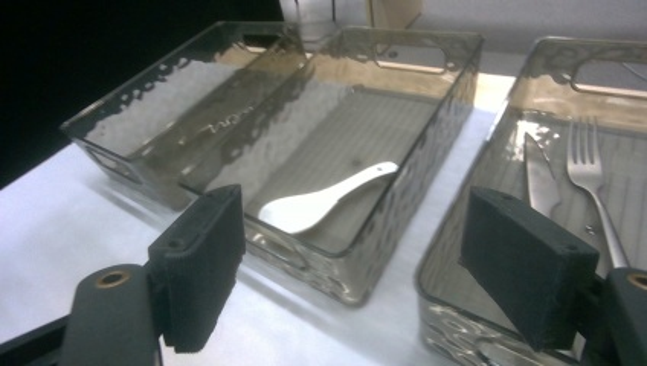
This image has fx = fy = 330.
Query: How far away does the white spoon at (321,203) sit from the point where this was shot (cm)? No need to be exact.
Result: About 29 centimeters from the camera.
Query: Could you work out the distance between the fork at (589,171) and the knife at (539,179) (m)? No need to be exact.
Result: Around 0.04 meters, point to point.
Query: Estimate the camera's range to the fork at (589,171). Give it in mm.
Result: Close to 269 millimeters.
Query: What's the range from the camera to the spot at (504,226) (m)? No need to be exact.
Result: The camera is 0.08 meters from the spot at (504,226).
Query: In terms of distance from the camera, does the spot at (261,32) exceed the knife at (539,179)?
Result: yes
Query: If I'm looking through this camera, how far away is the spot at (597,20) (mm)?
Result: 840 millimeters from the camera.
